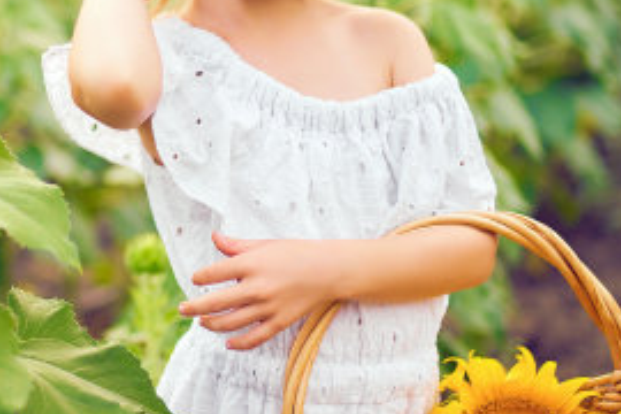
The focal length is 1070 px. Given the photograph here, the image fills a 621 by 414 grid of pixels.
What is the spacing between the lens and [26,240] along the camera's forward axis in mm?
934

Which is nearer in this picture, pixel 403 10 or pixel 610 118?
pixel 403 10

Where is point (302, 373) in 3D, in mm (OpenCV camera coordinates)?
(-11, 201, 1315)

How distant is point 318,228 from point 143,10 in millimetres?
383

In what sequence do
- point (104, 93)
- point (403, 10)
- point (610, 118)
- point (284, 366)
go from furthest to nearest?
point (610, 118) → point (403, 10) → point (284, 366) → point (104, 93)

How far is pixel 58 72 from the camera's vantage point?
4.84ft

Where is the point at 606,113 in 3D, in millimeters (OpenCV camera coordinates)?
(977, -316, 3744)

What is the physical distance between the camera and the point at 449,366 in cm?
254

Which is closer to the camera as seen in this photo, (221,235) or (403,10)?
(221,235)

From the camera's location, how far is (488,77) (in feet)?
9.45

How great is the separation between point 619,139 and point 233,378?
397 centimetres

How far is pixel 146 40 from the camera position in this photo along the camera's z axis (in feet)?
4.32

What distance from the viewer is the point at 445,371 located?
250 centimetres

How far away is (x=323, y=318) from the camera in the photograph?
54.3 inches

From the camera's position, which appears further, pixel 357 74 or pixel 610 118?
pixel 610 118

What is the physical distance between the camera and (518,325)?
11.3 feet

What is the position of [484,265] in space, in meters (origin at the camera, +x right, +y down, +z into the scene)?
(0.23, 0.08, 1.49)

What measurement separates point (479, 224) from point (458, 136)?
6.5 inches

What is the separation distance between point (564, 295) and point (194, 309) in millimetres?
2500

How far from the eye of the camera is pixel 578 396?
1506 millimetres

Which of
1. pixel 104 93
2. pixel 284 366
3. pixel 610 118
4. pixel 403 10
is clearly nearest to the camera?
pixel 104 93

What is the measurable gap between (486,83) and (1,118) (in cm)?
134

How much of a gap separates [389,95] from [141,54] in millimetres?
390
